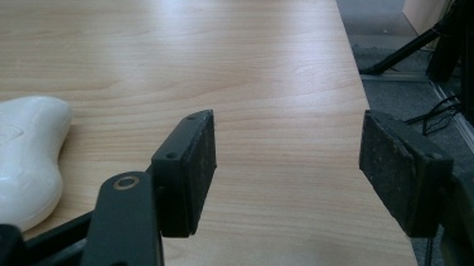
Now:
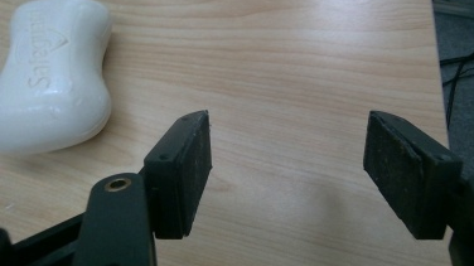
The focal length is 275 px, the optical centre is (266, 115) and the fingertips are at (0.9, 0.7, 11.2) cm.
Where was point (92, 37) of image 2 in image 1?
[50, 128]
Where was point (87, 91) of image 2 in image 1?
[36, 175]
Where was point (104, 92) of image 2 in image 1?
[55, 175]
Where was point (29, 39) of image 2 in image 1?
out of view
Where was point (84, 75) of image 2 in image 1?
[36, 161]
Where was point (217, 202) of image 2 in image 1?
out of view
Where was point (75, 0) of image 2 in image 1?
[37, 99]
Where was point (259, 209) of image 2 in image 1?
out of view
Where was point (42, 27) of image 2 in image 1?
[1, 124]
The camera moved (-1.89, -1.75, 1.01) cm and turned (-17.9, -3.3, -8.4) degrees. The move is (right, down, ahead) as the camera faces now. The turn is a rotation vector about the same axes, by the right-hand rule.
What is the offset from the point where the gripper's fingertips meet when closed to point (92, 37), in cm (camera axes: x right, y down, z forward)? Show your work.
Same point in image 1: (50, 128)
Lens distortion: small
Corrected for the turn = (50, 128) rotated by (17.9, 3.3, 8.4) degrees = (71, 10)
Shift in y = 10 - 37 = -27 px
Pixels from centre = 10 - 115 = -105 px
Depth = (focal length * move down - pixels from centre * move ahead) / shift = (275 * (-1.75) - (-105) * 1.01) / (-27) = (-481.25 - (-106.05)) / (-27) = -375.2 / (-27) = 13.9 cm
Right of the camera = (x - centre x) * depth / focal length = (92 - 266) * 13.9 / 275 = -8.8 cm
Down from the camera = (y - centre y) * depth / focal length = (37 - 115) * 13.9 / 275 = -3.9 cm
From the fingertips = (right, down, depth) - fingertips = (-8.8, -3.9, 13.9) - (0.9, 0.7, 11.2) = (-9.7, -4.6, 2.7) cm
Between the fingers? no
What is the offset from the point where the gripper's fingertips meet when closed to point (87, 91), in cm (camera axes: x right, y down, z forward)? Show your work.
Same point in image 1: (36, 175)
Lens distortion: small
Corrected for the turn = (36, 175) rotated by (17.9, 3.3, 8.4) degrees = (62, 56)
Shift in y = 56 - 91 = -35 px
Pixels from centre = 56 - 115 = -59 px
Depth = (focal length * move down - pixels from centre * move ahead) / shift = (275 * (-1.75) - (-59) * 1.01) / (-35) = (-481.25 - (-59.59)) / (-35) = -421.66 / (-35) = 12.0 cm
Right of the camera = (x - centre x) * depth / focal length = (87 - 266) * 12.0 / 275 = -7.8 cm
Down from the camera = (y - centre y) * depth / focal length = (91 - 115) * 12.0 / 275 = -1.0 cm
From the fingertips = (right, down, depth) - fingertips = (-7.8, -1.0, 12.0) - (0.9, 0.7, 11.2) = (-8.7, -1.7, 0.8) cm
Between the fingers? no
